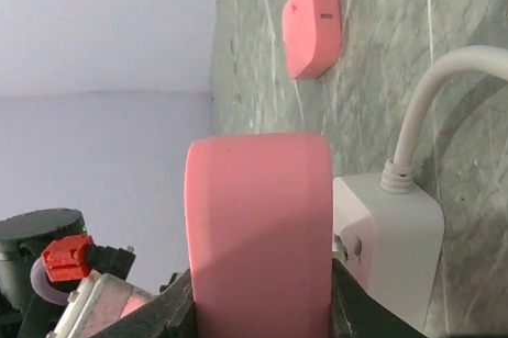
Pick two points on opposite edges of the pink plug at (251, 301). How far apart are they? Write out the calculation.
Real size ≈ 2.9 cm
Endpoints: (195, 301), (330, 301)
Apparent size = 330 − 195 = 135 px
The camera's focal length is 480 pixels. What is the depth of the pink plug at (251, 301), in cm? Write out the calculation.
Distance = focal length × real size / apparent size = 480 × 2.9 / 135 = 10.3 cm
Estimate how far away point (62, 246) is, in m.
0.22
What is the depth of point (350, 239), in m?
0.20
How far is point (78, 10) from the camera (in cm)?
70.9
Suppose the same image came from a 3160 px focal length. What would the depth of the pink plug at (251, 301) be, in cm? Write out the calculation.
Distance = focal length × real size / apparent size = 3160 × 2.9 / 135 = 67.9 cm
